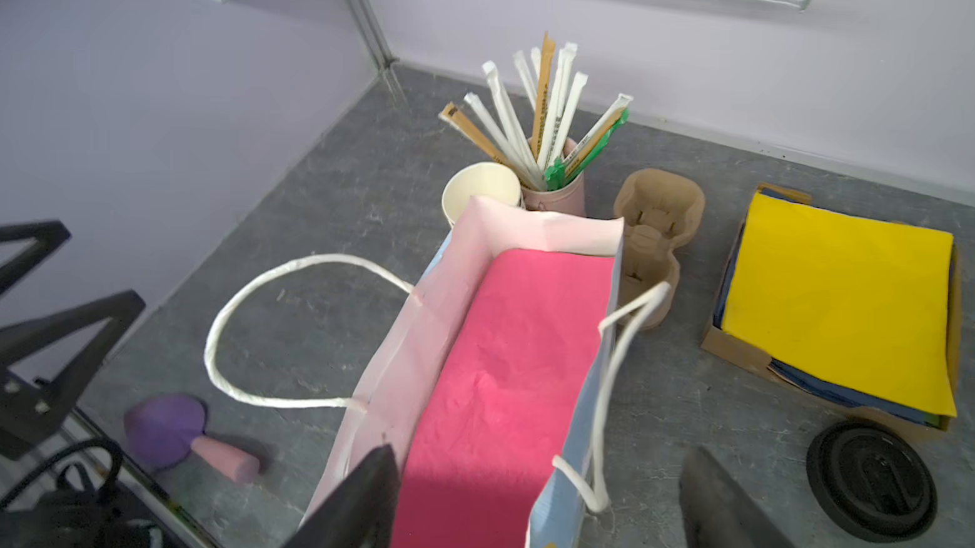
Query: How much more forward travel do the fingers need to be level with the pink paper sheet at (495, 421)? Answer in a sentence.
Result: For the fingertips to be even with the pink paper sheet at (495, 421), the arm must advance 12.9 cm.
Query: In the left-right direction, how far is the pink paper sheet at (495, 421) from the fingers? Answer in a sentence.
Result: For the fingers to line up with the pink paper sheet at (495, 421), the hand should shift 2.5 cm left.
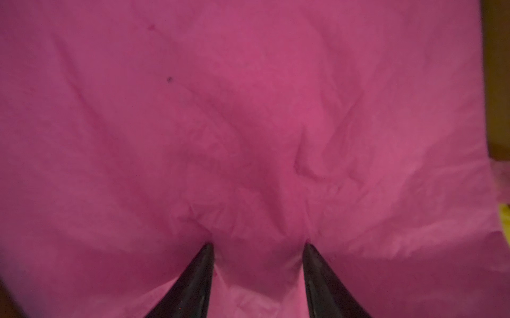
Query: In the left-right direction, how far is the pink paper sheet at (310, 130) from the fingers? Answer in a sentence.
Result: For the fingers to line up with the pink paper sheet at (310, 130), the hand should shift 2.2 cm right.
